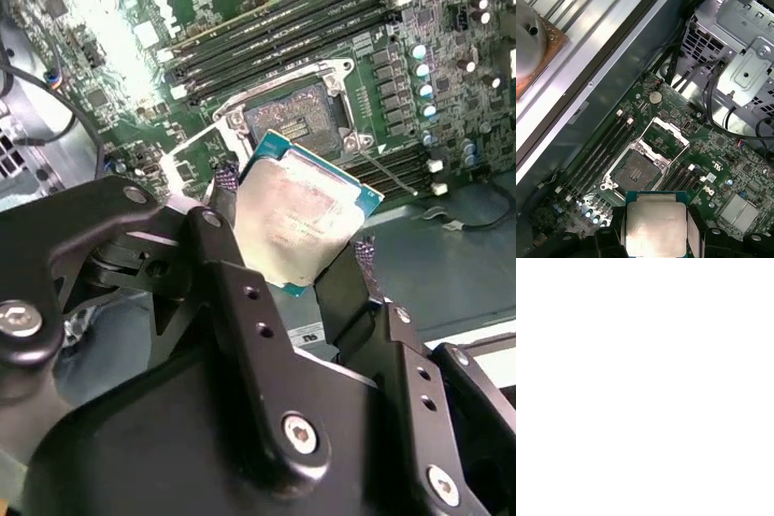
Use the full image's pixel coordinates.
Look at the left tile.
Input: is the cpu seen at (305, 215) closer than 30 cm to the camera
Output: Yes
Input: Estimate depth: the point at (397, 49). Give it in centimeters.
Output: 27.5 cm
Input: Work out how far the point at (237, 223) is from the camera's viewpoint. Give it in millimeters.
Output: 144 mm
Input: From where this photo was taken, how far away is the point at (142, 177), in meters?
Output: 0.333 m
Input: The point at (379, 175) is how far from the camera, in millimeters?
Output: 325 mm
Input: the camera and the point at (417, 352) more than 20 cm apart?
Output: No
